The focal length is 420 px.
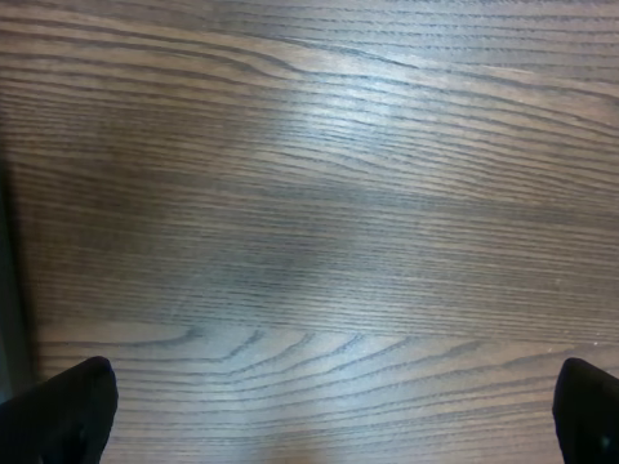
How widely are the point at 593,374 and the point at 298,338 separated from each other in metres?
0.197

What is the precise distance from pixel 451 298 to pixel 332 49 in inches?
6.41

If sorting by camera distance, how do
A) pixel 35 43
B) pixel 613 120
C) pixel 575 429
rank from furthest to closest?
pixel 613 120 > pixel 35 43 > pixel 575 429

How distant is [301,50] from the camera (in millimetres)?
214

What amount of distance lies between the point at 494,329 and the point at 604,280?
3.07 inches

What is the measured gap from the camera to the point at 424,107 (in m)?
0.225

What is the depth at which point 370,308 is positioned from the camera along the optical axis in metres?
0.259

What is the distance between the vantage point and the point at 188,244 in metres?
0.241

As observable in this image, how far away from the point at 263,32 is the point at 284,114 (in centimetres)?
4.1

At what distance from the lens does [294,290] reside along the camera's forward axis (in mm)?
252

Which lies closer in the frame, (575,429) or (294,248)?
(575,429)

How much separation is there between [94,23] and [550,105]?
24.2 cm

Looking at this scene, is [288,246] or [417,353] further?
[417,353]

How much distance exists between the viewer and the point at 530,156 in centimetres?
23.6

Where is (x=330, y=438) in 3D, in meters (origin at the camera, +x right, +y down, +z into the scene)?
(0.015, 0.142, 0.286)

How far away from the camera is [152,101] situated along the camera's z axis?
0.217 m

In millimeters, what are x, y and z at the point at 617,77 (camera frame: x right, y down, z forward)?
(173, -87, 225)

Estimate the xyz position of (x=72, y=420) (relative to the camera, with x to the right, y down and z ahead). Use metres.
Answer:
(-0.046, 0.037, 0.082)

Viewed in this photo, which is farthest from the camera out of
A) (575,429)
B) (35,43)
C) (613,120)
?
(613,120)

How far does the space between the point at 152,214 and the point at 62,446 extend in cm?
16.6

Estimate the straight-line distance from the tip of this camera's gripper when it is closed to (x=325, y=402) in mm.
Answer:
198

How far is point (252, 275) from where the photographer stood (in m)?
0.248

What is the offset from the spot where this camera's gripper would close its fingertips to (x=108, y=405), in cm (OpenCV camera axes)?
(-4.8, 0.5, 0.0)

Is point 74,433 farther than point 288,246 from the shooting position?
No

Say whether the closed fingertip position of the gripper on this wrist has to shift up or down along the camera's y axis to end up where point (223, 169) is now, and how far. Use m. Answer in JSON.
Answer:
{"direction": "up", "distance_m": 0.068}

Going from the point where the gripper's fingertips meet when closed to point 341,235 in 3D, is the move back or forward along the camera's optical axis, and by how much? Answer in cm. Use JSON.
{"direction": "forward", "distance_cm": 14.9}

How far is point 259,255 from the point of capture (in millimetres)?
245
